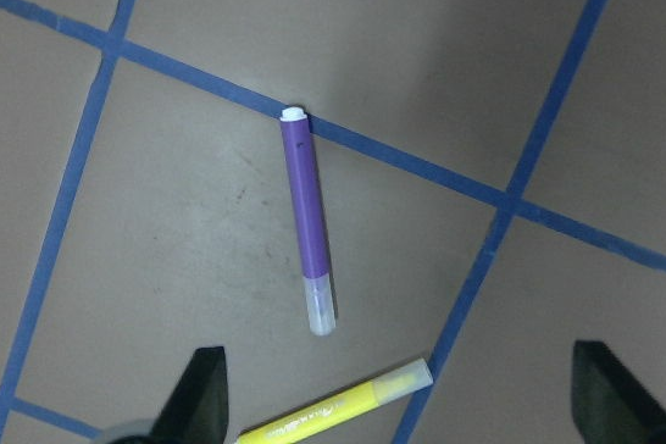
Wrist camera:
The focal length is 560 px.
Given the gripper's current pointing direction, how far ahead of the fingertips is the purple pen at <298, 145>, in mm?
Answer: Roughly 146mm.
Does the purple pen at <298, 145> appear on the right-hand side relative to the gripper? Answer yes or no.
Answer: No
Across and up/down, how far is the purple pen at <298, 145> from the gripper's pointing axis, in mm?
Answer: 41mm left, then 46mm up.
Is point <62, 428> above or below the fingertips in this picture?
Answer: Below.
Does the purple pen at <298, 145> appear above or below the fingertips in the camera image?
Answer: Above.
